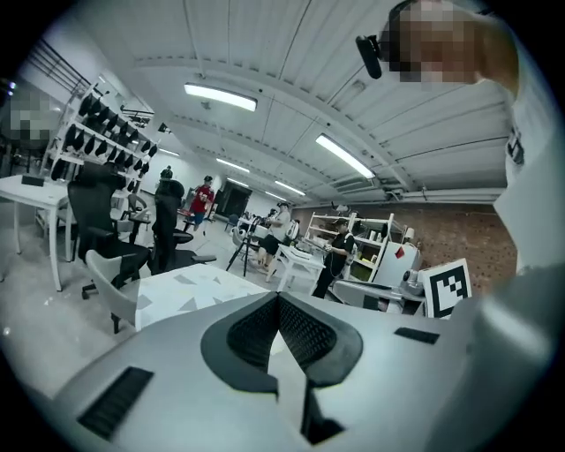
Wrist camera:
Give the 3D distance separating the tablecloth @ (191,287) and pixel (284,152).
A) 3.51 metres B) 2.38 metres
A
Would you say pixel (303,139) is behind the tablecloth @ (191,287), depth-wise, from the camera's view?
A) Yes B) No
A
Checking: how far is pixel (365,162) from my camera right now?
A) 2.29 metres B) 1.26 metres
A
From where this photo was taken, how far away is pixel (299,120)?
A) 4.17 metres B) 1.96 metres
B
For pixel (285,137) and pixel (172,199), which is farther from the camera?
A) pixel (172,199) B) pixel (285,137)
B
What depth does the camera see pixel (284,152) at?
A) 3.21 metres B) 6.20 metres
A
